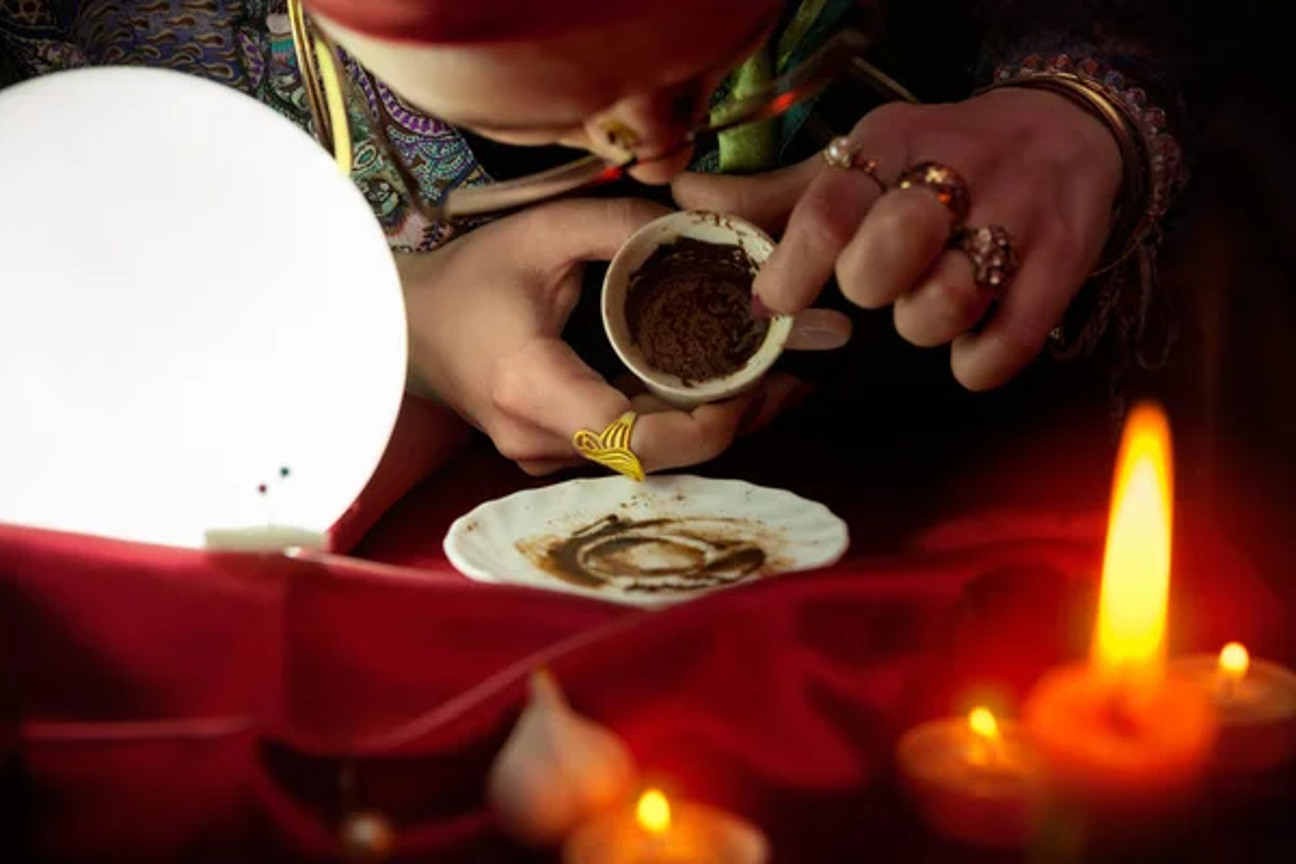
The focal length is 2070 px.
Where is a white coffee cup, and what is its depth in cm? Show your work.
Location: (778, 325)
Edges: (608, 271), (841, 346)
Size in the image = √((841 - 608)² + (346 - 271)²) = 245 px
Real size ≈ 7.7 cm
Distance from the camera = focal length · real size / size in the image = 2070 · 7.7 / 245 = 65.1 cm
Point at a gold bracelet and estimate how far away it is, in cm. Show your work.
Location: (1130, 158)
Edges: (1063, 72), (1145, 238)
Size in the image = √((1145 - 1063)² + (238 - 72)²) = 185 px
Real size ≈ 6.0 cm
Distance from the camera = focal length · real size / size in the image = 2070 · 6.0 / 185 = 67.1 cm
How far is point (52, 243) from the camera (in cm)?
55.0
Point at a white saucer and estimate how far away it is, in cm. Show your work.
Location: (644, 536)
Edges: (446, 541), (847, 532)
Size in the image = √((847 - 446)² + (541 - 532)²) = 401 px
Real size ≈ 12.5 cm
Distance from the camera = focal length · real size / size in the image = 2070 · 12.5 / 401 = 64.5 cm
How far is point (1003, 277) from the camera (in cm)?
60.9
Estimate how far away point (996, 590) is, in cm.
57.2
